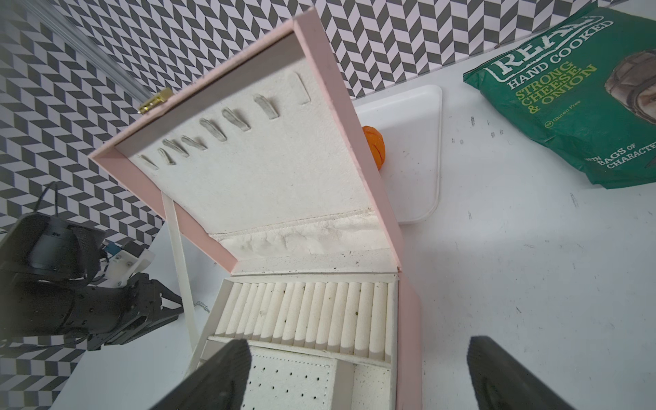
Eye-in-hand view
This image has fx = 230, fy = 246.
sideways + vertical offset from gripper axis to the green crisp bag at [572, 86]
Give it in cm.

right 26.6, up 9.4

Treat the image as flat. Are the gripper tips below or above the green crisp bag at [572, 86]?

below

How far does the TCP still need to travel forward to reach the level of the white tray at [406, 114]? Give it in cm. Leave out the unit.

37.6

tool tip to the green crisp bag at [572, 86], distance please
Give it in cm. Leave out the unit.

37.5

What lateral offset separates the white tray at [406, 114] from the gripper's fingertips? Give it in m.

right 0.107

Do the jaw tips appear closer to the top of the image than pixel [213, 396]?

yes

